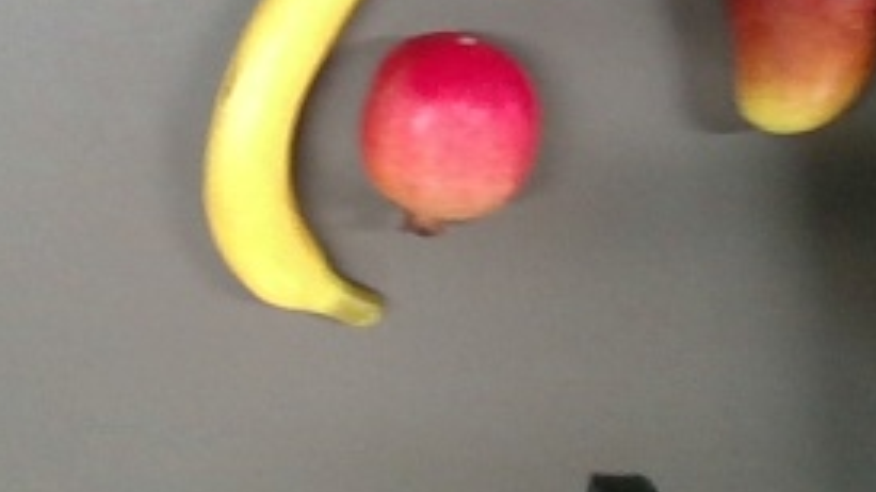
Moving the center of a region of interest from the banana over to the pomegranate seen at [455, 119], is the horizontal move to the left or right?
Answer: Right.
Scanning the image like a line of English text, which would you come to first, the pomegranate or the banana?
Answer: The banana.
